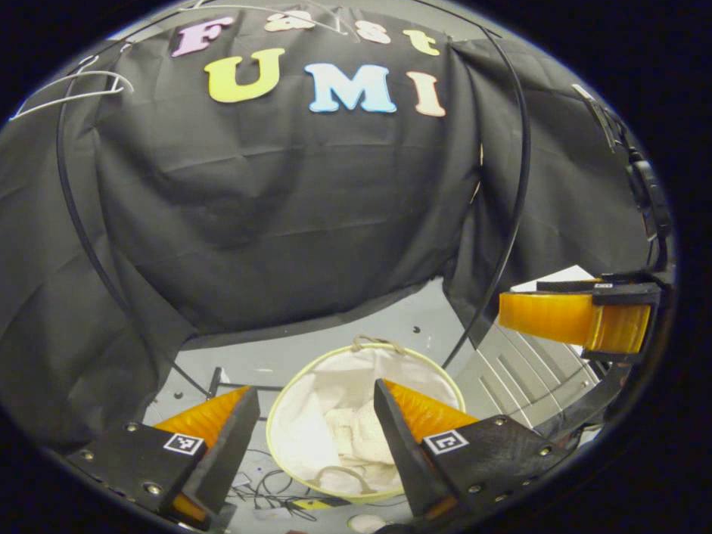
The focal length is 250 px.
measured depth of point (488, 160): 37.9 in.
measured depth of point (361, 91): 28.9 in.
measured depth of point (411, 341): 47.2 in.
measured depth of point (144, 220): 24.7 in.
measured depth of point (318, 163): 31.9 in.
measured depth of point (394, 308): 53.4 in.
